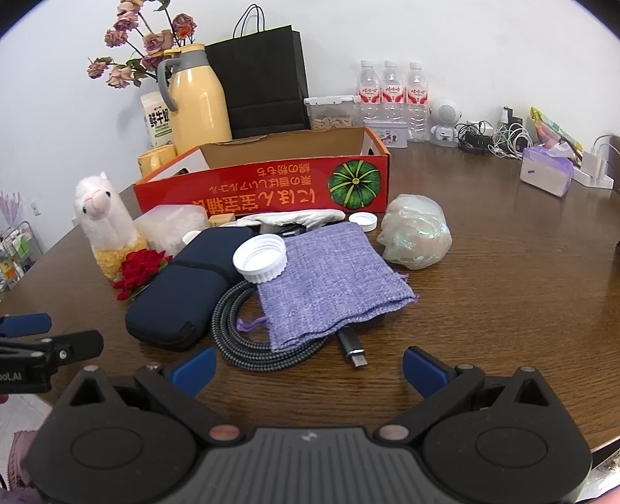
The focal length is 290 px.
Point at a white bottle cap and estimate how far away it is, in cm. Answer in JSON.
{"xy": [259, 258], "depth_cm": 21.5}
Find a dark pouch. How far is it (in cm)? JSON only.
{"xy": [171, 315], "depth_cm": 18.7}
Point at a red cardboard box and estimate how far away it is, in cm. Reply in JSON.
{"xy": [332, 168], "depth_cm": 29.7}
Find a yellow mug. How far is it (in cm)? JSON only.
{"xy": [158, 156], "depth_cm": 53.2}
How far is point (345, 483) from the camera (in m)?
0.042
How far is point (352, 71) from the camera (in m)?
0.614
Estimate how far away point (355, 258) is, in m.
0.211
